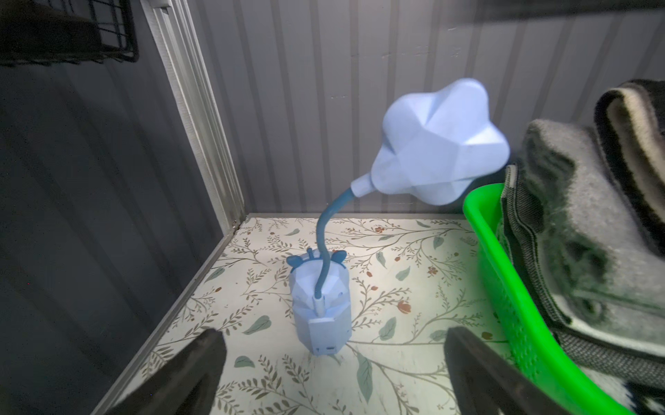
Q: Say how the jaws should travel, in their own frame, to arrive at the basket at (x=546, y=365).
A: Right: 0.128 meters, down: 0.054 meters, forward: 0.021 meters
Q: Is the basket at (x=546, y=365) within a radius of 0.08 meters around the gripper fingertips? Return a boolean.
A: False
